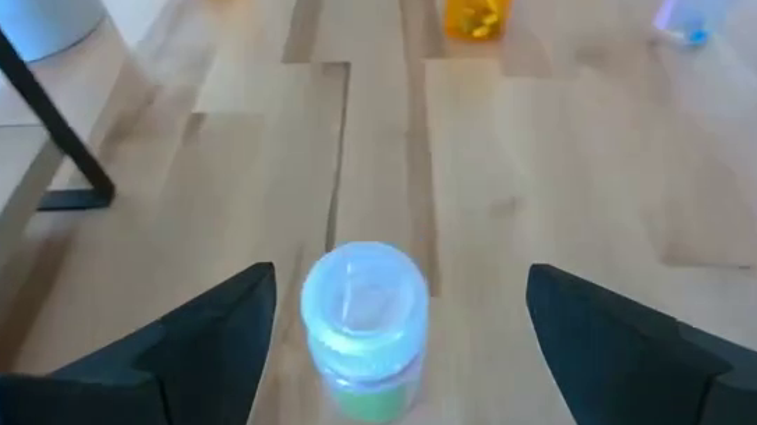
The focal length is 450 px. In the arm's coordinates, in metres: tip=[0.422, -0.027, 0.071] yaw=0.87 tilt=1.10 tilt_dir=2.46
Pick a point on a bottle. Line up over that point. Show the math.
Bottle: pixel (363, 318)
Going straight down, the gripper lands at: (403, 312)
Offset right in the picture ≈ -0.011 m
Offset up in the picture ≈ -0.001 m
Picture right, in the arm's axes = (cos(yaw), sin(yaw)) = (cos(0.87), sin(0.87)) = (0.645, 0.764)
Picture up, in the arm's axes = (-sin(yaw), cos(yaw)) = (-0.764, 0.645)
Move = offset right · picture right + offset up · picture up = -0.011 · (0.645, 0.764) + (-0.001) · (-0.764, 0.645) = (-0.006, -0.009) m
Target = tip + move = (0.422, -0.027) + (-0.006, -0.009) = (0.416, -0.036) m
Distance to move = √((-0.006)² + (-0.009)²) = 0.011 m
Lined up before moving (within 0.02 m)? 0.011 < 0.02, so yes
